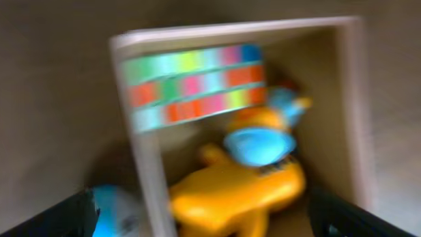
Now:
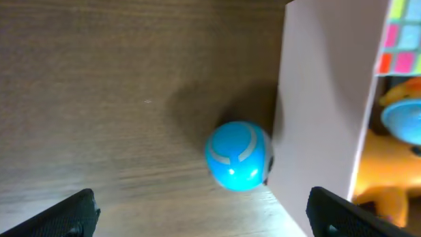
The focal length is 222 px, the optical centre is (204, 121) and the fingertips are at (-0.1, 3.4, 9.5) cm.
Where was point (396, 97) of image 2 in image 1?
[232, 129]
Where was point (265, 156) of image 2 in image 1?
[112, 219]
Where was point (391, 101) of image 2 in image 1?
[227, 132]
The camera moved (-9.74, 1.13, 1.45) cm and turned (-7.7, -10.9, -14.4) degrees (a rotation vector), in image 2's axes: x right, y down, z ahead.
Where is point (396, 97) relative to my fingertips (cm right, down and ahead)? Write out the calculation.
Match in image 1: (232, 129)
Lens distortion: small
Corrected for the turn = (232, 129) rotated by (7.7, 10.9, 14.4) degrees = (277, 112)
Disparity in x = 277 - 396 = -119 px
Pixels from centre = 277 - 204 = 73 px
Depth = (focal length · move right - pixels from centre · move ahead) / disparity = (222 · (-9.74) - 73 · 1.45) / (-119) = (-2162.28 - 105.85) / (-119) = -2268.13 / (-119) = 19.1 cm
Right of the camera ≈ 16.8 cm
Down from the camera ≈ -2.1 cm
Offset = (right, down, depth) - fingertips = (16.8, -2.1, 19.1) - (-0.1, 3.4, 9.5) = (16.9, -5.5, 9.6) cm
Between the fingers? no
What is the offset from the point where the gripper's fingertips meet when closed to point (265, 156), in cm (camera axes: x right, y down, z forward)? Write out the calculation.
Match in image 1: (112, 219)
Lens distortion: small
Corrected for the turn = (112, 219) rotated by (7.7, 10.9, 14.4) degrees = (145, 163)
Disparity in x = 145 - 265 = -120 px
Pixels from centre = 145 - 204 = -59 px
Depth = (focal length · move right - pixels from centre · move ahead) / disparity = (222 · (-9.74) - (-59) · 1.45) / (-120) = (-2162.28 - (-85.55)) / (-120) = -2076.73 / (-120) = 17.3 cm
Right of the camera = (x - centre x) · depth / focal length = (265 - 204) · 17.3 / 222 = 4.8 cm
Down from the camera = (y - centre y) · depth / focal length = (156 - 121) · 17.3 / 222 = 2.7 cm
Offset = (right, down, depth) - fingertips = (4.8, 2.7, 17.3) - (-0.1, 3.4, 9.5) = (4.9, -0.7, 7.8) cm
Between the fingers? no
